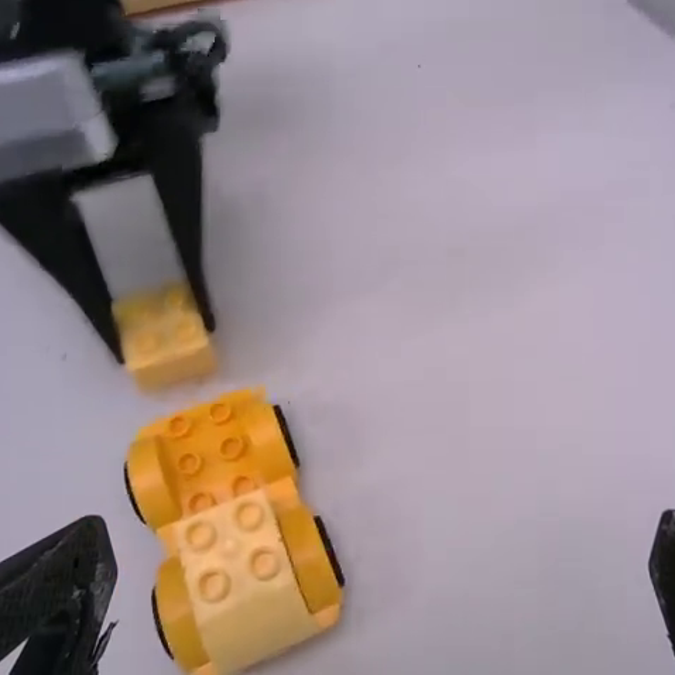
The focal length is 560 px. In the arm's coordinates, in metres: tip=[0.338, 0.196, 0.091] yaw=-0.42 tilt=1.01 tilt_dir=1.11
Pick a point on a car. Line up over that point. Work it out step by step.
Car: at (230, 527)
Going straight down, the gripper lands at: (369, 619)
Error right in the picture ≈ -0.046 m
Error up in the picture ≈ 0.023 m
Picture right, in the arm's axes = (cos(yaw), sin(yaw)) = (cos(-0.42), sin(-0.42)) = (0.913, -0.408)
Picture up, in the arm's axes = (-sin(yaw), cos(yaw)) = (0.408, 0.913)
Move = error right × picture right + error up × picture up = -0.046 × (0.913, -0.408) + 0.023 × (0.408, 0.913) = (-0.033, 0.040) m
Target = tip + move = (0.338, 0.196) + (-0.033, 0.040) = (0.305, 0.236) m
Distance to move = √((-0.033)² + 0.040²) = 0.052 m
Lined up to begin with (within 0.02 m)? 0.052 ≥ 0.02, so no
